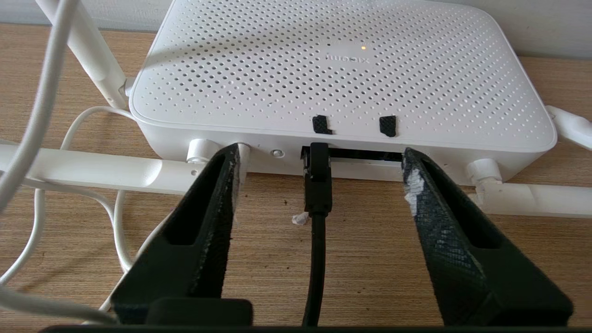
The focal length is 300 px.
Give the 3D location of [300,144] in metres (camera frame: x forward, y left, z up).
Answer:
(0.133, -0.002, 0.012)

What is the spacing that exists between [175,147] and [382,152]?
0.314ft

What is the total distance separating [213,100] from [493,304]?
0.122m

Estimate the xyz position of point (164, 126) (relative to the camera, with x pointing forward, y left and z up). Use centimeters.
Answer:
(12.7, 5.6, 1.9)

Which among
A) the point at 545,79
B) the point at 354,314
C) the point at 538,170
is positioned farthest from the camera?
the point at 545,79

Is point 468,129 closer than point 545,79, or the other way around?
point 468,129

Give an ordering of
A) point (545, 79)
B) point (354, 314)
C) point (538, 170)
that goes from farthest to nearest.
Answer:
point (545, 79)
point (538, 170)
point (354, 314)

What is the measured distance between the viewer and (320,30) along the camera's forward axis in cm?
16.7

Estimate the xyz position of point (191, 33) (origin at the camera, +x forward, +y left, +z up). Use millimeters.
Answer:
(156, 55, 72)

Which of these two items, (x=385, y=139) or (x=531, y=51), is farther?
(x=531, y=51)

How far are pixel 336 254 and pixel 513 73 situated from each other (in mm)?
134

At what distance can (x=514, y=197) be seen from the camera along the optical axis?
0.429ft

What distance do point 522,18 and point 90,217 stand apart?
28.2 centimetres

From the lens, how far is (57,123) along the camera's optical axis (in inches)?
6.56

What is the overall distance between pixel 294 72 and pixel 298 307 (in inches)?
4.16

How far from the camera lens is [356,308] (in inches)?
4.90

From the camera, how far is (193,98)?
134 mm

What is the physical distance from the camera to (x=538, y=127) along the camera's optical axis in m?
0.141

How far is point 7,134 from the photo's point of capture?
16.1 centimetres

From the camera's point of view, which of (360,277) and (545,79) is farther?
(545,79)

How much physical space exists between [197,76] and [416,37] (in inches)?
4.81

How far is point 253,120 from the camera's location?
0.428 feet

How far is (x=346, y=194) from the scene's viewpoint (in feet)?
0.500
